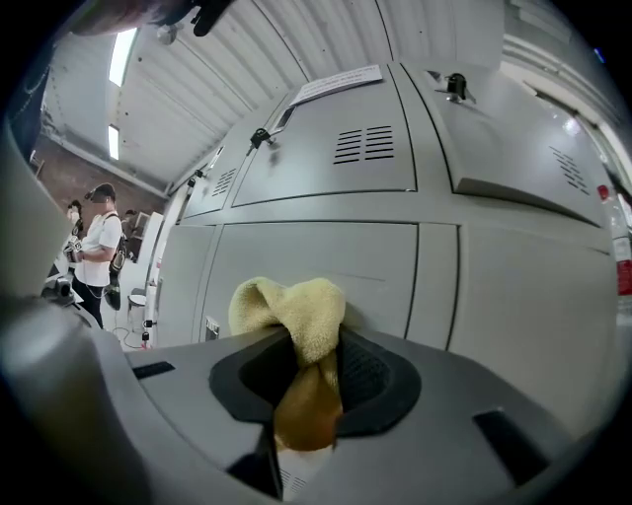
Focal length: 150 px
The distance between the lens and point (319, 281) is 0.11 meters.
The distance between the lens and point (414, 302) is 0.09 meters.
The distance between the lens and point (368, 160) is 0.14 meters.
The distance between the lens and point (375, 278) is 0.11 meters.
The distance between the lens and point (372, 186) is 0.13 meters.
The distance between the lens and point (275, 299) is 0.10 meters.
